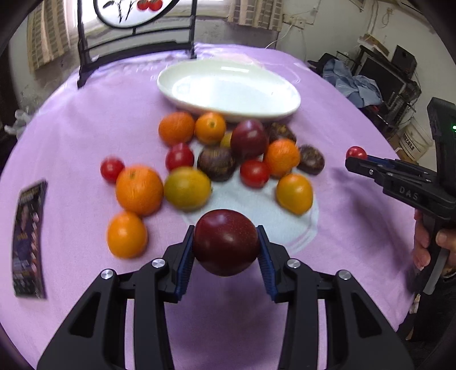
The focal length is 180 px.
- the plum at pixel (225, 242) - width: 0.040m
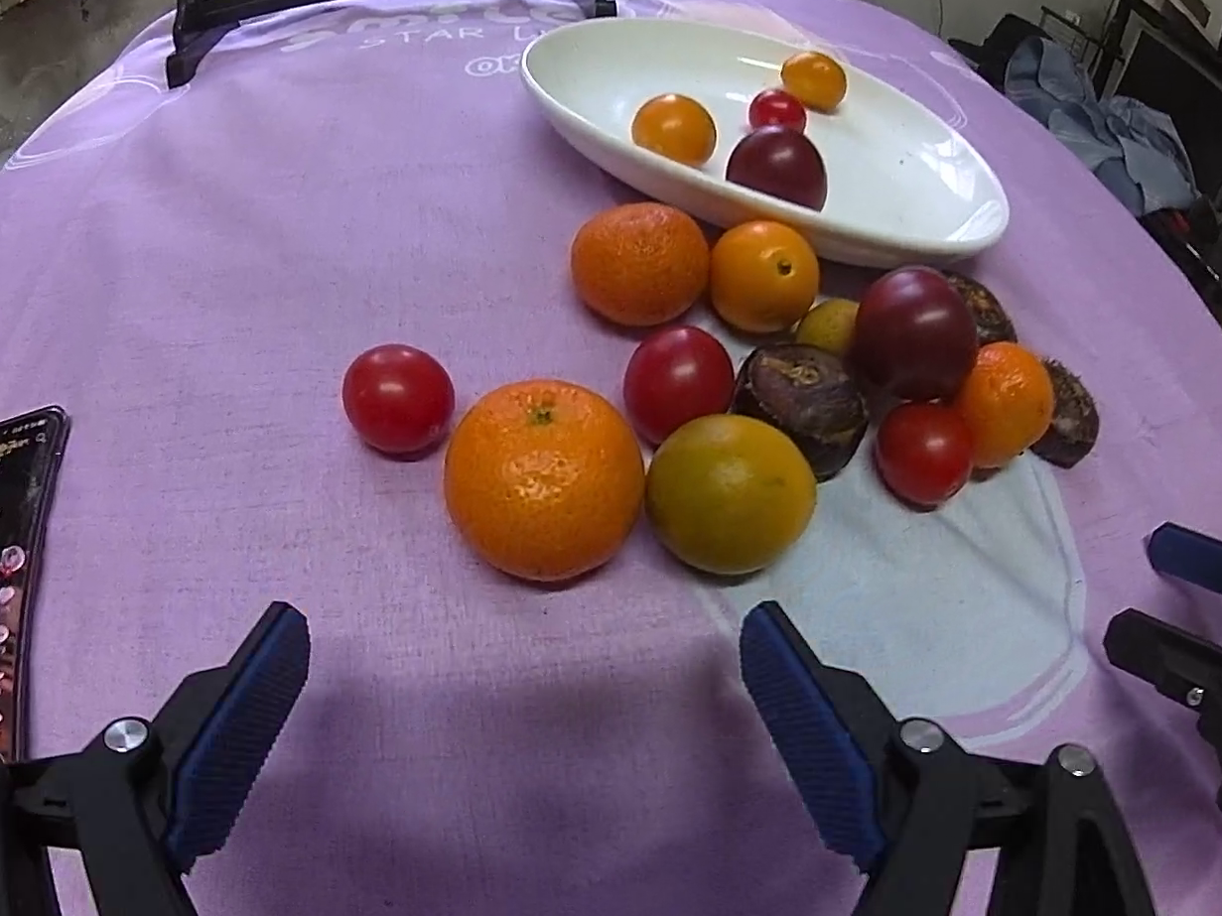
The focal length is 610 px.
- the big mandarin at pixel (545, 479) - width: 0.043m
